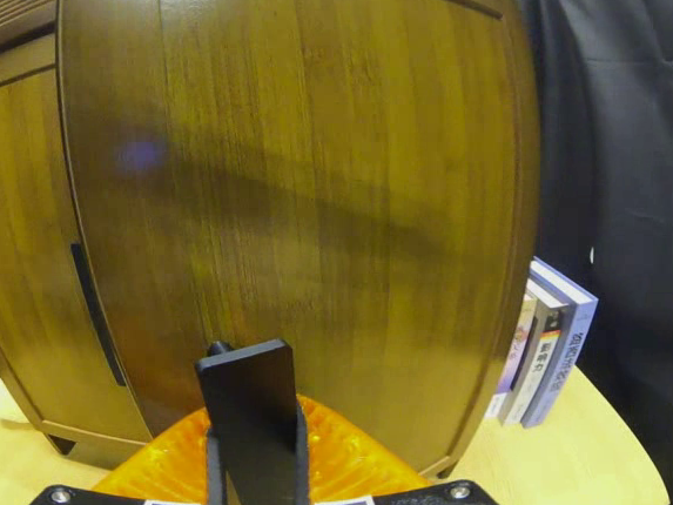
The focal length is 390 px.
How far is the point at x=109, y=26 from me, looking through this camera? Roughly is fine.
8 cm
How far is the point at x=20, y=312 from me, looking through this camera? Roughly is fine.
17 cm
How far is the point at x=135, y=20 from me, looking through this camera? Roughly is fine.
8 cm
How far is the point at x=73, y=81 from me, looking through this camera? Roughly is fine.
8 cm
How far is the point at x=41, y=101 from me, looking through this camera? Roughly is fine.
13 cm
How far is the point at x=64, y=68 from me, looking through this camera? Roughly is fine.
8 cm
